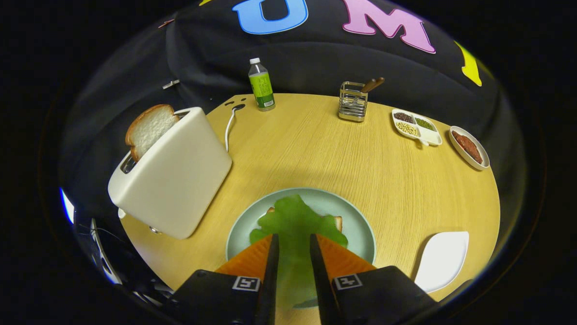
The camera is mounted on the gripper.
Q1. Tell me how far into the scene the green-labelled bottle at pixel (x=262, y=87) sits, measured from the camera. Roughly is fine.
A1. 45 cm.

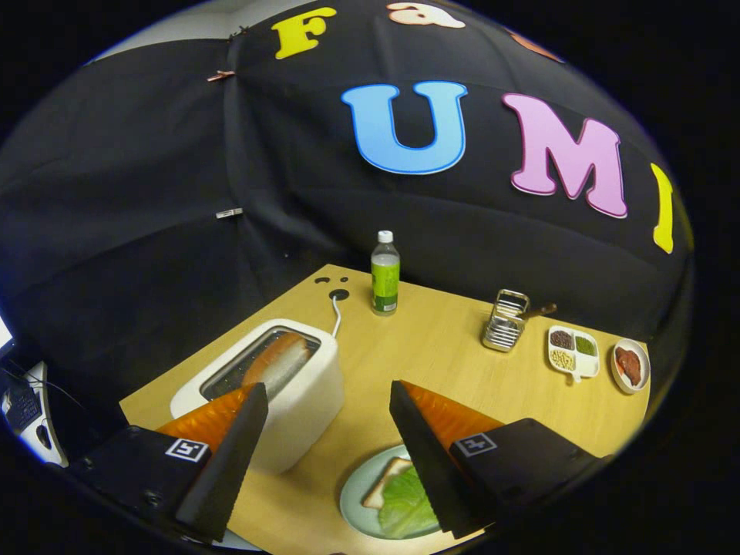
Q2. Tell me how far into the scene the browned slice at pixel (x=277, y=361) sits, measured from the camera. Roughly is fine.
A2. 23 cm.

